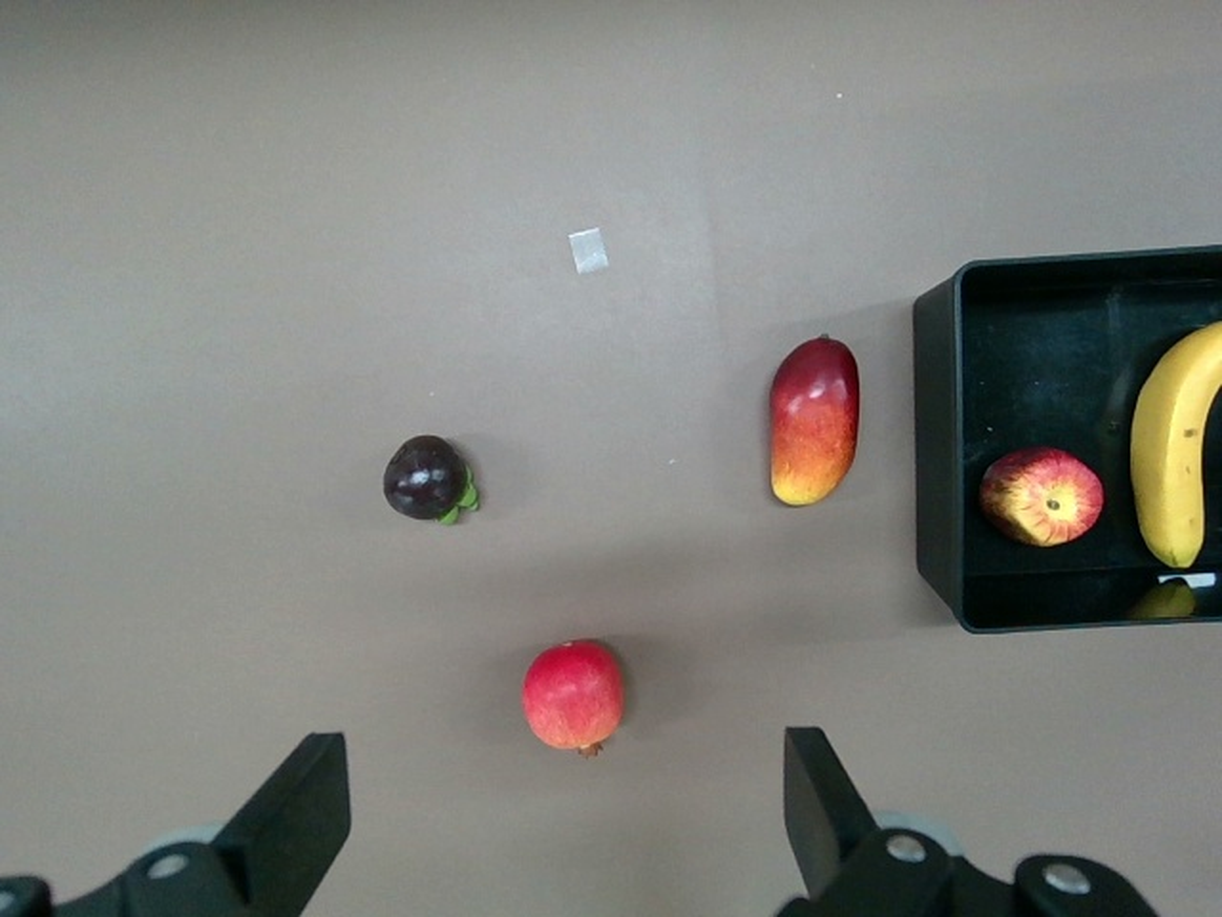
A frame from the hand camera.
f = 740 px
How far from the camera would you say the small pale tag is? I need it in m. Leave out the unit.
0.55
0.12 m wide hole, the apple pass or not
True or false?
true
Length of the straight line joining the banana at x=1177, y=446 and the box at x=936, y=459? I need it in m. Leave out the unit.
0.18
What's the distance from my viewpoint to the apple? I need it in m. Leave out the unit.
0.51
